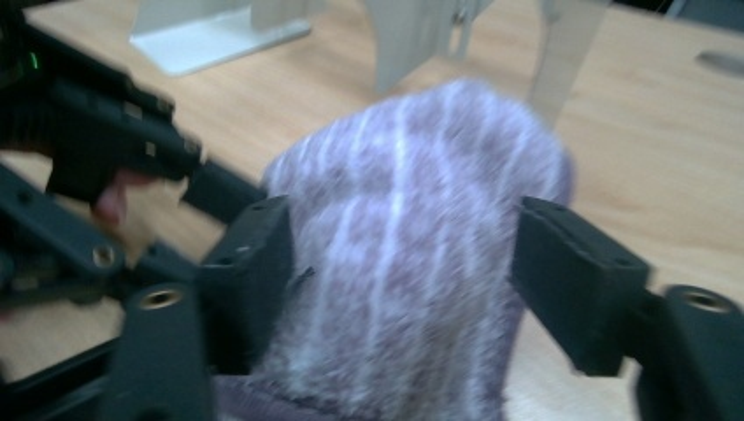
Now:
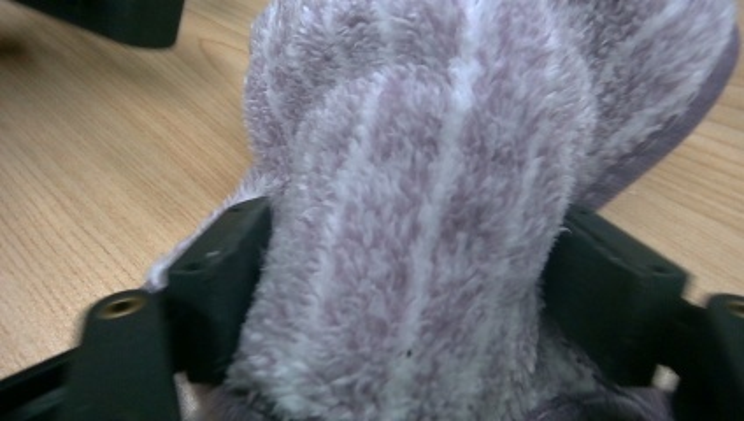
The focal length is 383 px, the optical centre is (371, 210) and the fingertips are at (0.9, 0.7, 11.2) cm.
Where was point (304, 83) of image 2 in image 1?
[308, 203]
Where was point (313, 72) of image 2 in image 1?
[313, 198]
